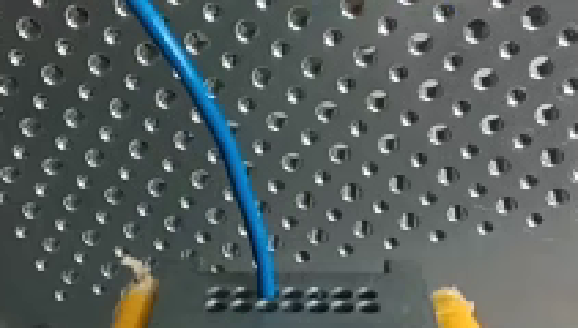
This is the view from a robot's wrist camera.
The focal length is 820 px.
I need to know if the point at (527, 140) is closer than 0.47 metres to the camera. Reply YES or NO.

YES

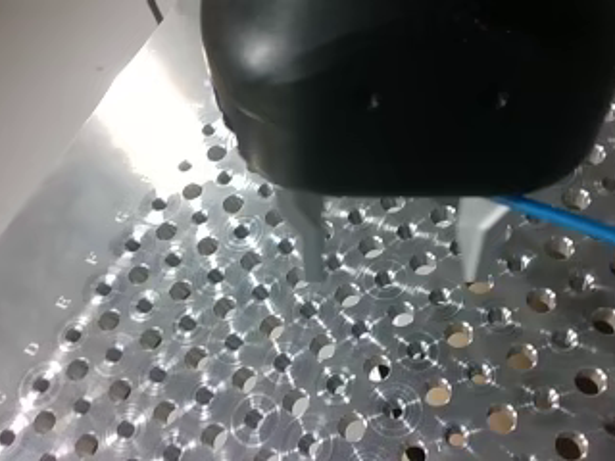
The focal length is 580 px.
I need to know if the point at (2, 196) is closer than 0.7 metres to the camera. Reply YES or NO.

NO

